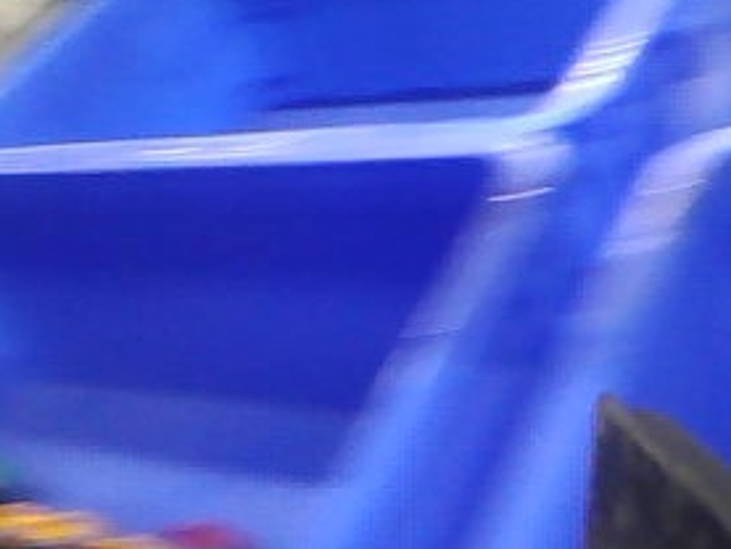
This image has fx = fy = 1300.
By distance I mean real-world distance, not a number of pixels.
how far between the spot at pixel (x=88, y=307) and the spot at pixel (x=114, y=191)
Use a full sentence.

Taking depth into account, the spot at pixel (x=88, y=307) and the spot at pixel (x=114, y=191) are 10.4 cm apart.

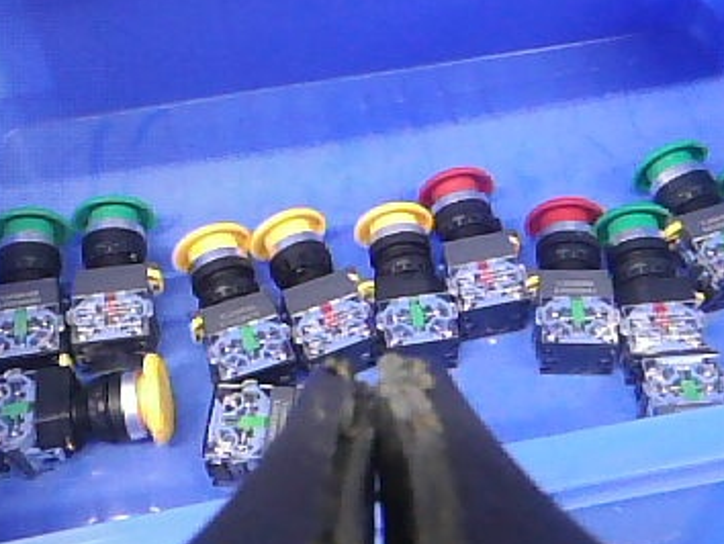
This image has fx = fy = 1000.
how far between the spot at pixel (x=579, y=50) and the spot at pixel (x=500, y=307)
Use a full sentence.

Taking depth into account, the spot at pixel (x=579, y=50) and the spot at pixel (x=500, y=307) are 20.0 cm apart.

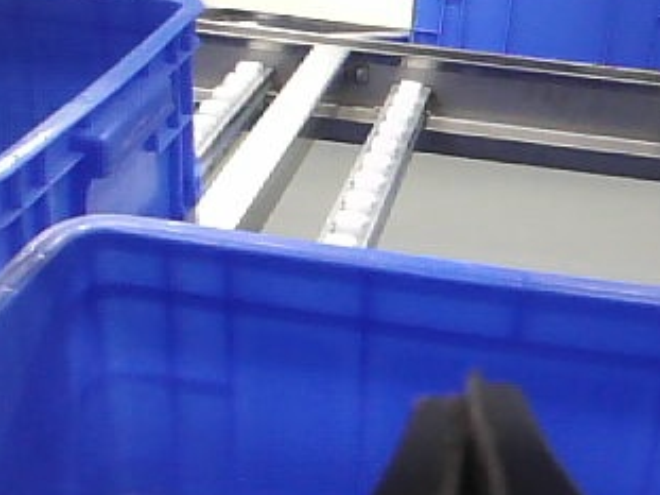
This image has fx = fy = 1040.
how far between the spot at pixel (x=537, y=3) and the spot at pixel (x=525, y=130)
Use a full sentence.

Taking depth into account, the spot at pixel (x=537, y=3) and the spot at pixel (x=525, y=130) are 40.2 cm apart.

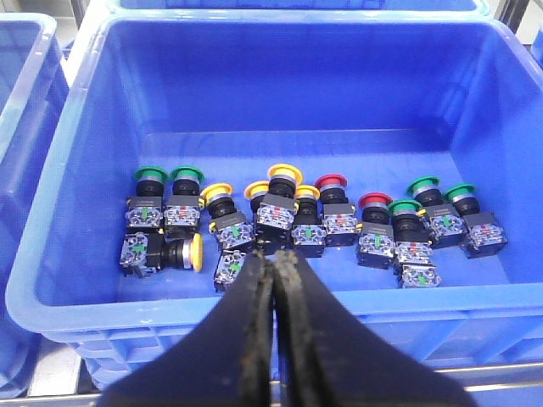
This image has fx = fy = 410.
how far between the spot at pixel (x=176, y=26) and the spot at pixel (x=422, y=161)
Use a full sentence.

Taking depth into account, the spot at pixel (x=176, y=26) and the spot at pixel (x=422, y=161) are 33.8 cm apart.

